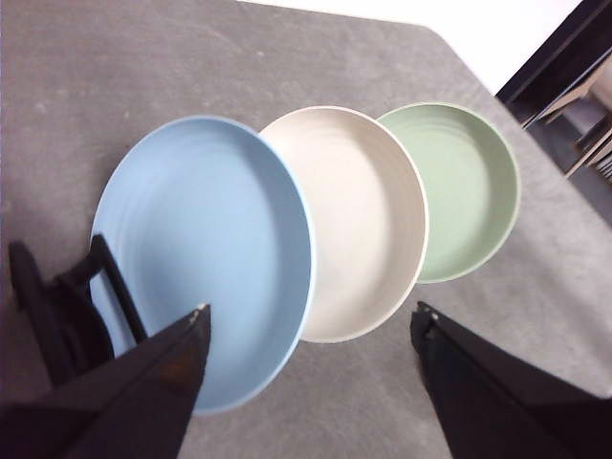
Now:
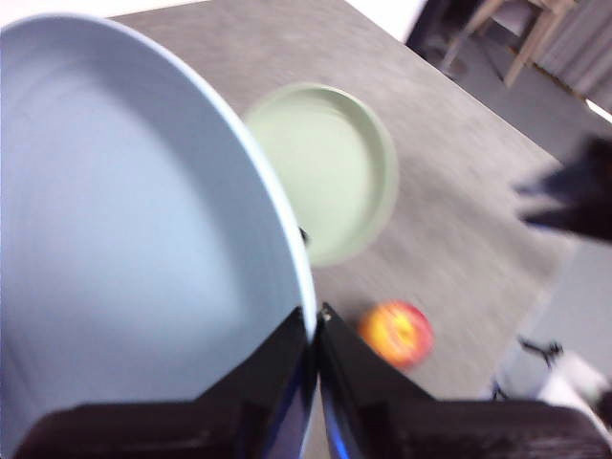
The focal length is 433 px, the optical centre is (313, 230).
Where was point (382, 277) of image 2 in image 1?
[458, 317]
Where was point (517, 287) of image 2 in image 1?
[586, 368]
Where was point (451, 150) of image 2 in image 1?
[537, 215]
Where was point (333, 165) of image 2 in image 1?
[449, 189]
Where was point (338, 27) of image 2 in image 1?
[446, 71]
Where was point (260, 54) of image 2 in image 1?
[374, 75]
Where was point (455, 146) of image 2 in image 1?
[541, 213]
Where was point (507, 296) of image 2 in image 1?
[575, 375]
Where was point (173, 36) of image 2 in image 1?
[300, 36]
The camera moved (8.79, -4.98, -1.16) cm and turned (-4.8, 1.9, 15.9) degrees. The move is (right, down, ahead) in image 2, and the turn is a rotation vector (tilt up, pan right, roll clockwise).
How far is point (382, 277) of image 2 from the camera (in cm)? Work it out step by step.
In image 1: (458, 317)
Lens distortion: small
Corrected for the turn = (458, 317) rotated by (4.8, -1.9, -15.9) degrees = (454, 240)
Parallax in x = 454 − 382 = 72 px
Pixels from centre = 454 − 313 = 141 px
Depth = (focal length × move right − pixels from centre × move ahead) / parallax = (433 × 8.79 − 141 × (-1.16)) / 72 = (3806.07 − (-163.56)) / 72 = 3969.63 / 72 = 55.1 cm
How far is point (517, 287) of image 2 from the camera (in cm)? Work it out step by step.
In image 1: (586, 368)
Lens distortion: small
Corrected for the turn = (586, 368) rotated by (4.8, -1.9, -15.9) degrees = (584, 253)
Parallax in x = 584 − 517 = 67 px
Pixels from centre = 584 − 313 = 271 px
Depth = (focal length × move right − pixels from centre × move ahead) / parallax = (433 × 8.79 − 271 × (-1.16)) / 67 = (3806.07 − (-314.36)) / 67 = 4120.43 / 67 = 61.5 cm
